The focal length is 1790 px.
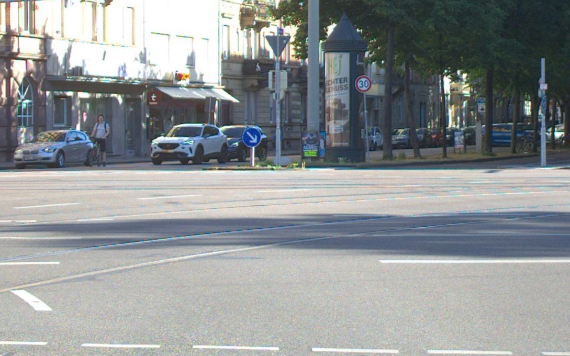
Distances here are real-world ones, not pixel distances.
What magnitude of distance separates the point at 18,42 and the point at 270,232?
177ft

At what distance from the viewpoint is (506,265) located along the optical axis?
662 inches

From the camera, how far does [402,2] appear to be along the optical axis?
6731 centimetres

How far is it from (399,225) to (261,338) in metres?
10.8

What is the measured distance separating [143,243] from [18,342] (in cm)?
801

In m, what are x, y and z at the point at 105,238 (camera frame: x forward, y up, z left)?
(19.58, -0.66, 1.95)

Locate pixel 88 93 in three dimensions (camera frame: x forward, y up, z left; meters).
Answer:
(79.28, 3.71, 8.70)

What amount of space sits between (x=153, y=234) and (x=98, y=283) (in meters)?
5.59

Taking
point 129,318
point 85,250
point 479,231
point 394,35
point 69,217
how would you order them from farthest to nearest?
point 394,35 > point 69,217 > point 479,231 > point 85,250 > point 129,318

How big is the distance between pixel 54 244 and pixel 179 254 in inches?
82.2

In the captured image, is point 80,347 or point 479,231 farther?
point 479,231

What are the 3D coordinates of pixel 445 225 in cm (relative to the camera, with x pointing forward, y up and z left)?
(2187, -58, -196)

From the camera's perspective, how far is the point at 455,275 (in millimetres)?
15757

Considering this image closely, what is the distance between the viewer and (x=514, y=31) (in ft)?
245

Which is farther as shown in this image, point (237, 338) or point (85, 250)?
point (85, 250)

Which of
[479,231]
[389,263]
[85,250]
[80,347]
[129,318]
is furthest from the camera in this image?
[479,231]

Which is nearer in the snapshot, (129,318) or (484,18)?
(129,318)

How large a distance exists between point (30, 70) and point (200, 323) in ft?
206

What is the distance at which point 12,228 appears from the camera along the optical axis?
2126cm

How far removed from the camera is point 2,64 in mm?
71766

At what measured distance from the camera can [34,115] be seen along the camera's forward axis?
74075 millimetres

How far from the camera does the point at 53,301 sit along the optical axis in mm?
13356

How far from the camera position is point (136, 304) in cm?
1318
